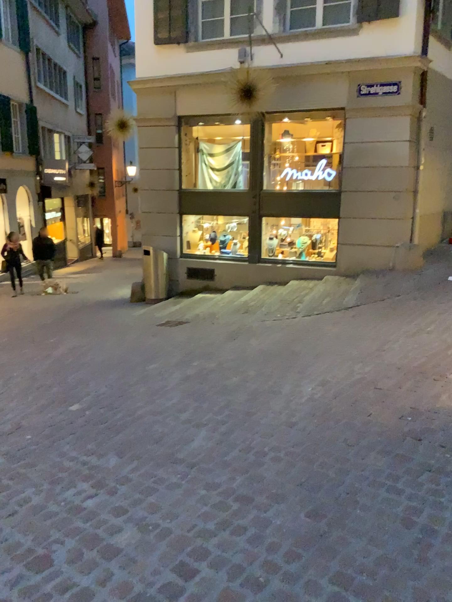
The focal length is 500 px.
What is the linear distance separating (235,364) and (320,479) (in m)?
2.15

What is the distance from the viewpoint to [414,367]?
167 inches

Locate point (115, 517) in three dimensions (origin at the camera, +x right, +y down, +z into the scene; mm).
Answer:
(-504, 1026, 2295)

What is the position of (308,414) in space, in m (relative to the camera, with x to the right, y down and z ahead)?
(0.57, 0.81, 3.39)

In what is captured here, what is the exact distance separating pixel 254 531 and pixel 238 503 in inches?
9.1

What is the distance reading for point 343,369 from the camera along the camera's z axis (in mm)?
4301

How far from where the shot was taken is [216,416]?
344 cm

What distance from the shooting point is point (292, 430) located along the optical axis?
3.15m

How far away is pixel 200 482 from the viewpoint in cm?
259

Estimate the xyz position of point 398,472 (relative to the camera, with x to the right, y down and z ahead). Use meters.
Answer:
(0.91, 0.94, 2.62)

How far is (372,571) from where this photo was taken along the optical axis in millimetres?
1911

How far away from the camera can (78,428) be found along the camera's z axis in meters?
3.36

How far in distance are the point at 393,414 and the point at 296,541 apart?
150 cm

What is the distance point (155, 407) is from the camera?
3.68 metres

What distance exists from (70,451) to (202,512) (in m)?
1.08

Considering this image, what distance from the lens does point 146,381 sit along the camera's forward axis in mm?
4316

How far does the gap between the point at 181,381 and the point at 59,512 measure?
77.3 inches
